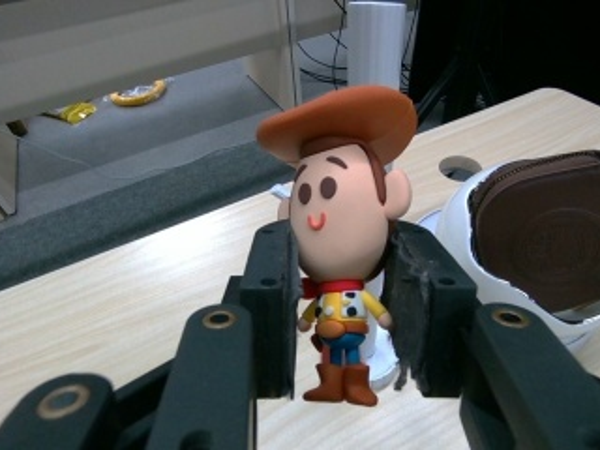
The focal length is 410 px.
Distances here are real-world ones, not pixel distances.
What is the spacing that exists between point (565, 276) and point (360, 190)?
238 millimetres

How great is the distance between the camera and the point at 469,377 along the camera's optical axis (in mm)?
73

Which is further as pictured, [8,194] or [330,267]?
[8,194]

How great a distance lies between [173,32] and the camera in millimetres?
1389

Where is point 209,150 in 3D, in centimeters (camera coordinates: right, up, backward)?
(-38.3, 31.3, -172.9)

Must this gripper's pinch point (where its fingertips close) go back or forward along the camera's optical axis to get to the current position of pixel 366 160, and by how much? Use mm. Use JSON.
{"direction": "back", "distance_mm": 18}

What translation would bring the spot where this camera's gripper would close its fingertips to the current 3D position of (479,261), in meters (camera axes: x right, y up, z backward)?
(0.107, -0.017, -0.153)

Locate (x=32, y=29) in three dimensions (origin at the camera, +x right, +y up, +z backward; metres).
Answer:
(-0.787, 0.578, -1.206)

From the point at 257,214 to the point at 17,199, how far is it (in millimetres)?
1532

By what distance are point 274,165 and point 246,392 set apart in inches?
62.60

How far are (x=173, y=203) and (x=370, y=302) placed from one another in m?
1.476

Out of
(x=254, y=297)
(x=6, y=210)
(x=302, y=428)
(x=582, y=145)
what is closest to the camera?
(x=254, y=297)

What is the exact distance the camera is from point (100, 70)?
134.3 centimetres

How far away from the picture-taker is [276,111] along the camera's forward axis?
75.68 inches

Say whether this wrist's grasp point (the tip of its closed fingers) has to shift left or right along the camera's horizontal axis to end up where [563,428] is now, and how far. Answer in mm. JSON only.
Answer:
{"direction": "right", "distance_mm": 19}

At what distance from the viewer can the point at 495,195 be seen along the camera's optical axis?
25.3 cm

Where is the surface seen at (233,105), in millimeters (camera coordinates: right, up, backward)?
(-324, 581, -1994)

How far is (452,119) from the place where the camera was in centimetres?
150.2

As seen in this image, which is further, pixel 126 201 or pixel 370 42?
pixel 126 201

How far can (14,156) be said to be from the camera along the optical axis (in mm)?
1747

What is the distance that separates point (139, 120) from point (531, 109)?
1.800 metres

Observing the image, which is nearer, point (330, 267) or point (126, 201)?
point (330, 267)

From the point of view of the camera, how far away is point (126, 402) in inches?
2.51

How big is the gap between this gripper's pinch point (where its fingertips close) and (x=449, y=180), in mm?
389

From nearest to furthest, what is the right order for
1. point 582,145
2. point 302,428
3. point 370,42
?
point 370,42 → point 302,428 → point 582,145

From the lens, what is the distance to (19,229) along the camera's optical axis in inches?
56.37

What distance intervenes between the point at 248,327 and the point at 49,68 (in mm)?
1520
